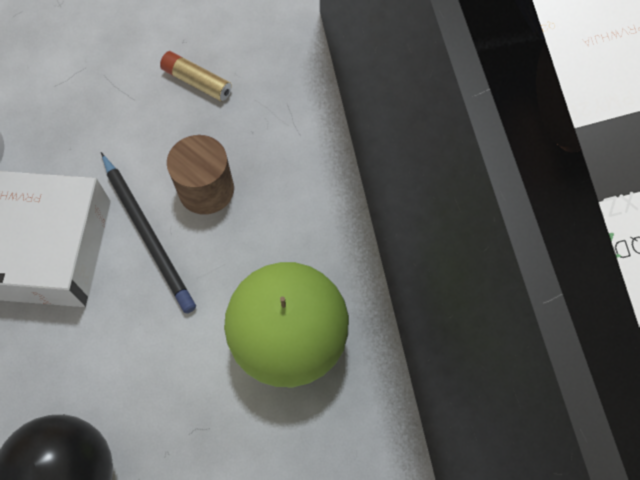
1. Say whether the cylinder at (201, 174) is located less than 0.2 metres from the camera that shot this. (yes/no)
No.
2. Compare the battery at (195, 76) with the surface at (440, 455): which one is closer to the camera?
surface at (440, 455)
3. am i right that the surface at (584, 381) is further from camera than the pen at (149, 238)
(yes/no)
No.
4. Can you tell how far the surface at (218, 181) is from the camera? Use m. Just the number.
0.412
5. How far apart, point to point, are the cylinder at (201, 174) and the battery at (195, 76)? Use m. Just the number.
0.091
6. Compute the depth of the surface at (615, 269) in camera coordinates. Use m. Just the number.
0.418
7. I'd like the distance from the camera to the surface at (358, 367). Use m. Just the number.
0.398
